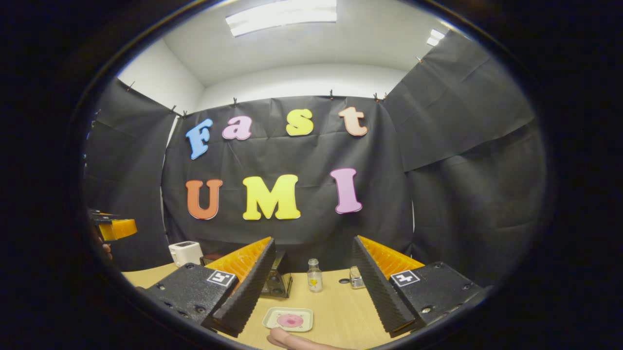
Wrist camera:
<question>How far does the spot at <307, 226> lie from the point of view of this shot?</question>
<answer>About 87.0 cm.</answer>
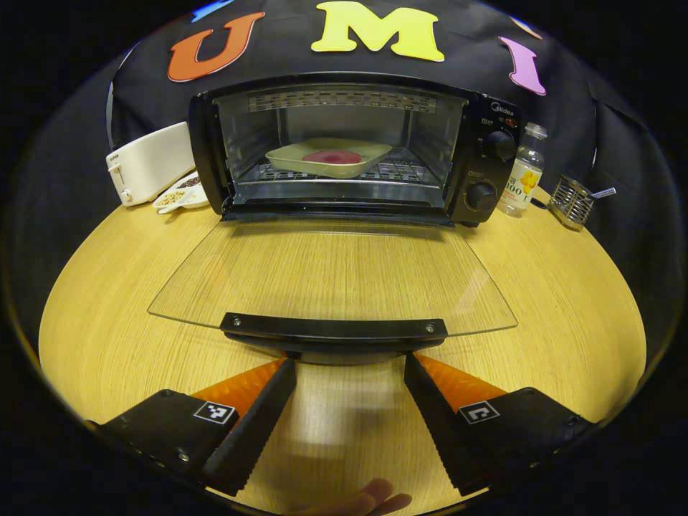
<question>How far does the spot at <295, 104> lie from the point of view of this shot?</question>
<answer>About 24.0 cm.</answer>
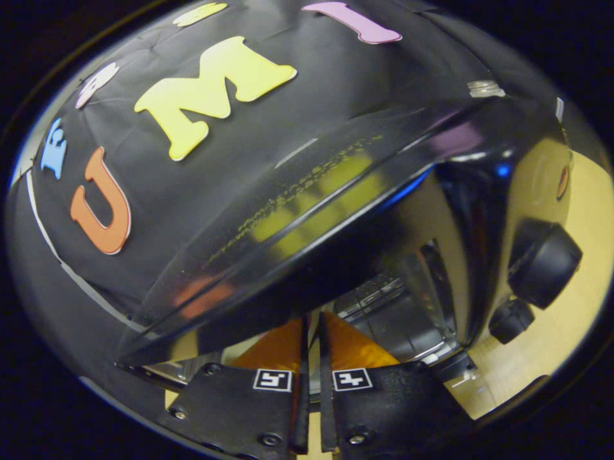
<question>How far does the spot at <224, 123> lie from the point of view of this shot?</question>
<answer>About 34.9 cm.</answer>
